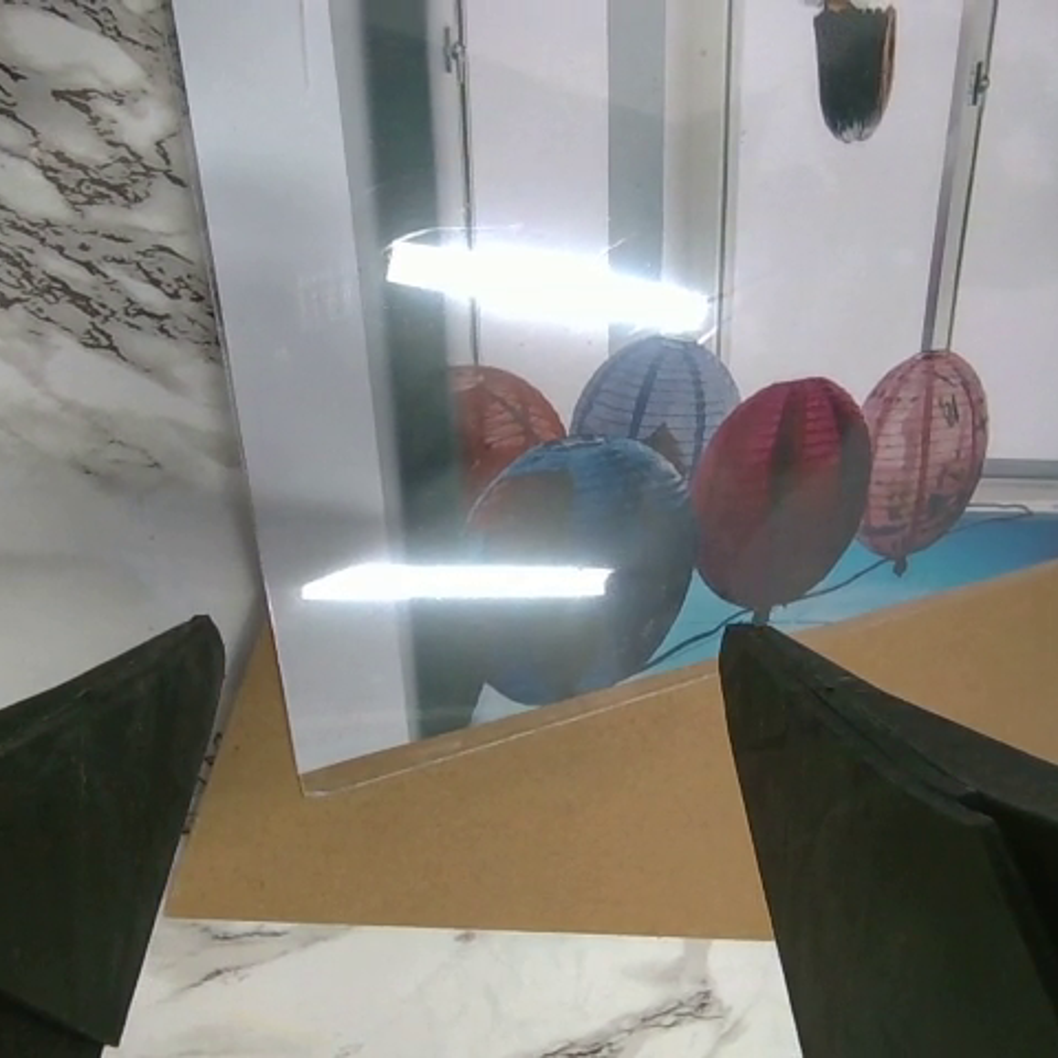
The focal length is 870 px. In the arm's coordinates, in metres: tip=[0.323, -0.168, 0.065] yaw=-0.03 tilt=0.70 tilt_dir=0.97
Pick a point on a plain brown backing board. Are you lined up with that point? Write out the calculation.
Plain brown backing board: pixel (583, 816)
Going straight down, the gripper lands at: (390, 563)
Offset right in the picture ≈ 0.051 m
Offset up in the picture ≈ -0.080 m
Picture right, in the arm's axes = (cos(yaw), sin(yaw)) = (cos(-0.03), sin(-0.03)) = (1.000, -0.030)
Picture up, in the arm's axes = (-sin(yaw), cos(yaw)) = (0.030, 1.000)
Move = offset right · picture right + offset up · picture up = 0.051 · (1.000, -0.030) + (-0.080) · (0.030, 1.000) = (0.049, -0.082) m
Goal = tip + move = (0.323, -0.168) + (0.049, -0.082) = (0.372, -0.250) m
Length of the move = √(0.049² + (-0.082)²) = 0.096 m
Lined up (within 0.02 m)? 0.096 ≥ 0.02, so no
